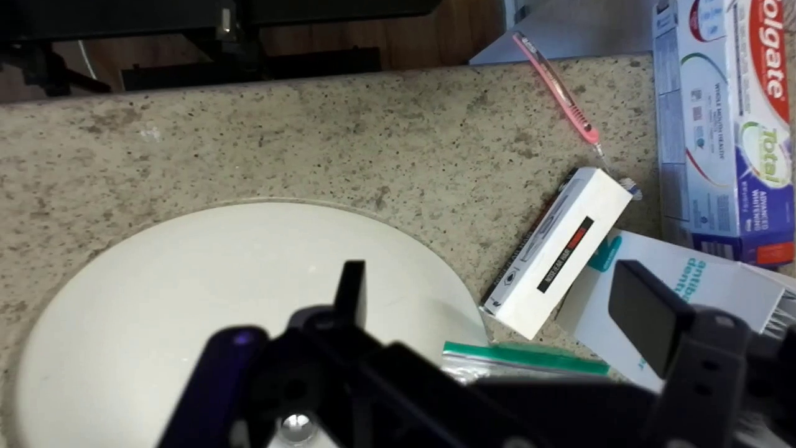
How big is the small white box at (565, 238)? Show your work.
True span ≈ 16.0 cm
Opposite edges: (504, 325), (610, 176)
Span in pixels = √((610 - 504)² + (325 - 176)²) = 183 px
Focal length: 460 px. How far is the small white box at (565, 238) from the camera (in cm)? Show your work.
Distance from the camera = focal length · true span / span in pixels = 460 · 16.0 / 183 = 40.2 cm
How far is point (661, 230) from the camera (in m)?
0.46
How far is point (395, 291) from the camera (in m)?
0.43
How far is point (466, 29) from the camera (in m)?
1.25
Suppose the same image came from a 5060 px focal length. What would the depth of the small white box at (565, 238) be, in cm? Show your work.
Distance from the camera = focal length · true span / span in pixels = 5060 · 16.0 / 183 = 442.4 cm
